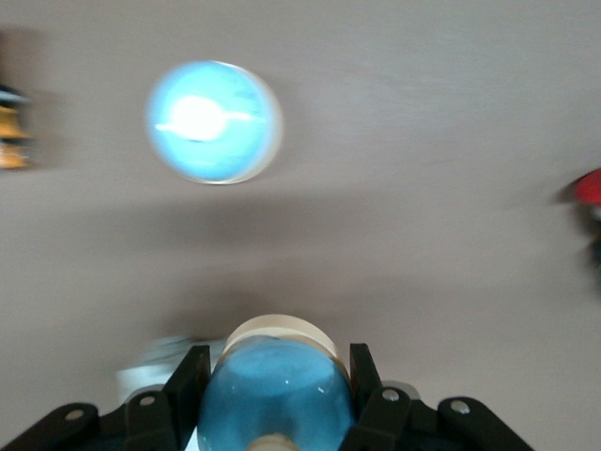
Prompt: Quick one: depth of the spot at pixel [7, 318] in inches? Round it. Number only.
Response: 9

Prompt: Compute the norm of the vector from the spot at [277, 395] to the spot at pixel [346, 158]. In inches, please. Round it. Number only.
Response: 5

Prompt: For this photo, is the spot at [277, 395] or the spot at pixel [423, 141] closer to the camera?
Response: spot at [277, 395]

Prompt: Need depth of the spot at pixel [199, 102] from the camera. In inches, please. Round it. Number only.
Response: 7

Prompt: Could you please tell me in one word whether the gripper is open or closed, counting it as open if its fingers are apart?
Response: Open

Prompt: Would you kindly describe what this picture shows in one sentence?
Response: A black gripper has a rounded blue object with a pale rim between its fingers, above a plain greyish surface where a shiny blue round item lies, with partly visible yellow-orange and red objects at the sides.

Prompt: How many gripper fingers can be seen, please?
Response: Two fingers

